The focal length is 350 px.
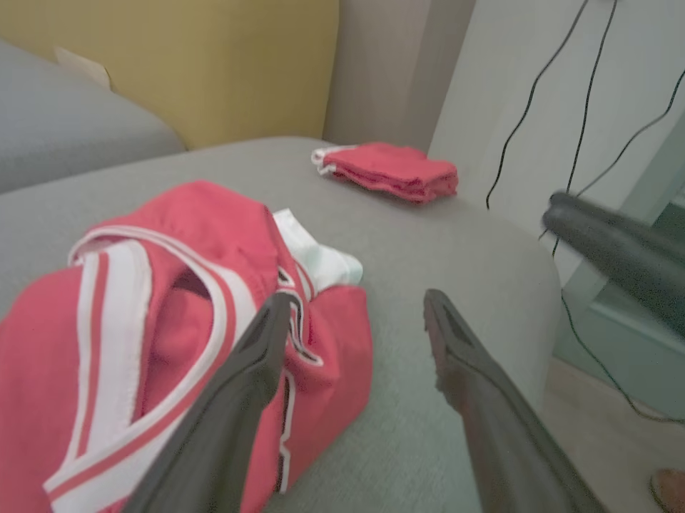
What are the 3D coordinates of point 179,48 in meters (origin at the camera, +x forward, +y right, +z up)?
(0.617, -0.283, 0.363)

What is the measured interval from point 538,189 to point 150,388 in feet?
3.31

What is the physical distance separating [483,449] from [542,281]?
411 millimetres

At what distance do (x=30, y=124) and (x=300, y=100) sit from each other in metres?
0.46

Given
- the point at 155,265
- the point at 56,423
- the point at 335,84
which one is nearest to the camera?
the point at 56,423

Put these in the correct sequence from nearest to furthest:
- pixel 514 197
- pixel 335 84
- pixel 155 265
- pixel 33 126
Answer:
pixel 155 265 < pixel 33 126 < pixel 335 84 < pixel 514 197

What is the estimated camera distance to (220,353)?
12.9 centimetres

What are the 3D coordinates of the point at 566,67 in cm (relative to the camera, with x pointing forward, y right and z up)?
(79.2, 52.1, 44.3)

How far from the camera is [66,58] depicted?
0.84 metres

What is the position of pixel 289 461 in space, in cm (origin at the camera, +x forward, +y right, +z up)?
(14.8, -2.3, -9.0)

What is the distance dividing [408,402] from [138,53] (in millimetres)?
796

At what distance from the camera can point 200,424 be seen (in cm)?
6.5

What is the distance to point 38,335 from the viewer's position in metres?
0.13

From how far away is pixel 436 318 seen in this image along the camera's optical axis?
90 millimetres

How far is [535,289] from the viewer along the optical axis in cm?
38.9

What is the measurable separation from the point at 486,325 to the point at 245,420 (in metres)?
0.29

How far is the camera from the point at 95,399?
0.379 ft

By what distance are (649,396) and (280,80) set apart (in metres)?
1.28

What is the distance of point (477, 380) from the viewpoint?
7.1 centimetres

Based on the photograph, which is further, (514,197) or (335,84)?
(514,197)

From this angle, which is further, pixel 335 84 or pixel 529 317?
pixel 335 84

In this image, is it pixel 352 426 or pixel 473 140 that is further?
pixel 473 140

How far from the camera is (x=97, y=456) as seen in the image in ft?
0.36
